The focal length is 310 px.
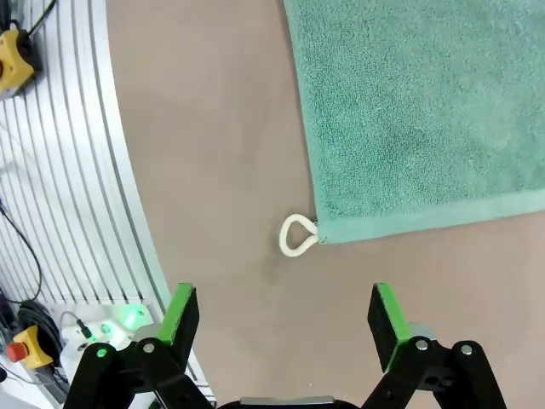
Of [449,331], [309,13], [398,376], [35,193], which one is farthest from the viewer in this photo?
[35,193]

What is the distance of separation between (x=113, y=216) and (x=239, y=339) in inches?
9.84

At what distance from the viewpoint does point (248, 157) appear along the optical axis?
202 mm

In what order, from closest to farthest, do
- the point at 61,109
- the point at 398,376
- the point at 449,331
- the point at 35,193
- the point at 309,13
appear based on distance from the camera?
the point at 398,376
the point at 309,13
the point at 449,331
the point at 61,109
the point at 35,193

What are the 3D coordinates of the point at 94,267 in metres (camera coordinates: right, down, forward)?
(-0.274, 0.086, 0.412)

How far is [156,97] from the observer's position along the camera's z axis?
0.192 m

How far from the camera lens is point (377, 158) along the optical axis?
19.4 cm

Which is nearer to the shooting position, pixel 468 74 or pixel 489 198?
pixel 468 74

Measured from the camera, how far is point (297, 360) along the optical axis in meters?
0.256

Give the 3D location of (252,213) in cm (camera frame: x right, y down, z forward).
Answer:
(-1.5, 0.2, 21.4)

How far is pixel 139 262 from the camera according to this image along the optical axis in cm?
40.0

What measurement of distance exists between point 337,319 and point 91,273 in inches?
14.99

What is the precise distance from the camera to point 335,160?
0.647 ft

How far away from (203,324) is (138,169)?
0.458 ft

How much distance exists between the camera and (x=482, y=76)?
0.552 feet

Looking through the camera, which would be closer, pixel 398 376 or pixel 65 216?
pixel 398 376

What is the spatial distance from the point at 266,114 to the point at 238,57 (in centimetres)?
4.2

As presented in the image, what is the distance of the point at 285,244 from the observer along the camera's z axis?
8.52 inches

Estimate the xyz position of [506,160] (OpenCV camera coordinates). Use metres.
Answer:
(0.176, -0.038, 0.185)

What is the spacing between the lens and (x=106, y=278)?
416 millimetres

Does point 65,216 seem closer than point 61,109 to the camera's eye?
No

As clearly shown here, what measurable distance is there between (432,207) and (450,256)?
0.046 meters

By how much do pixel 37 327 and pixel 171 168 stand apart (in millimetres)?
541
